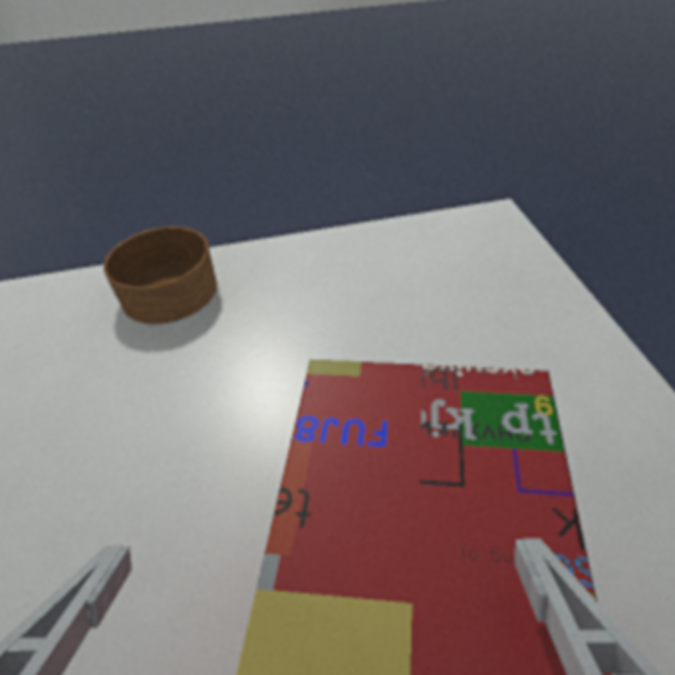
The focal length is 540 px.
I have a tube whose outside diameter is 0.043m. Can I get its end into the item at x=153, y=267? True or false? True.
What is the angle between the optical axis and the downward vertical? 45°.
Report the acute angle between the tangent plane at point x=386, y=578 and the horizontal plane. 0°.
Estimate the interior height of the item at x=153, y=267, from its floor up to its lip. 0.030m.
